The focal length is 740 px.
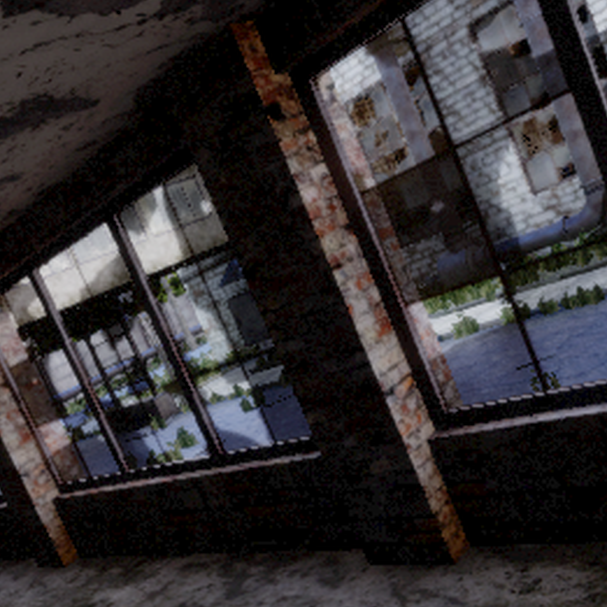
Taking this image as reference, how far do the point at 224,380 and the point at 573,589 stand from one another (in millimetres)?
23875

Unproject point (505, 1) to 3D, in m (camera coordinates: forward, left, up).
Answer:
(23.05, -5.08, 7.88)

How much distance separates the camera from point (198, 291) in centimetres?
3277

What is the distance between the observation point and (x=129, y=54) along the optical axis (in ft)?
12.4

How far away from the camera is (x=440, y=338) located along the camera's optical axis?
17.7m

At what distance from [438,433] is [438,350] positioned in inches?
22.1

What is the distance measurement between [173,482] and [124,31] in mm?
3673

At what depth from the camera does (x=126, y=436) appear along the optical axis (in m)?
23.4

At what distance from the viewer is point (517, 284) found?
20158mm

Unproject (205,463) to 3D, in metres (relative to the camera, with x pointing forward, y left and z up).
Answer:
(5.82, 0.80, -1.30)

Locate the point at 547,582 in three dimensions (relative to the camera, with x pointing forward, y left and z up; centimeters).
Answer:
(383, -118, -141)

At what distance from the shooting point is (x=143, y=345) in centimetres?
5214

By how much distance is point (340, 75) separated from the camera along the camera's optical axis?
26.3 meters

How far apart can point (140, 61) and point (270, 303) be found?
151cm

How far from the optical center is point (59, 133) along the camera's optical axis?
14.5 feet

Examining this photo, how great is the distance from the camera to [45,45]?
3.15 meters

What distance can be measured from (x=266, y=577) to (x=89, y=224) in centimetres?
299
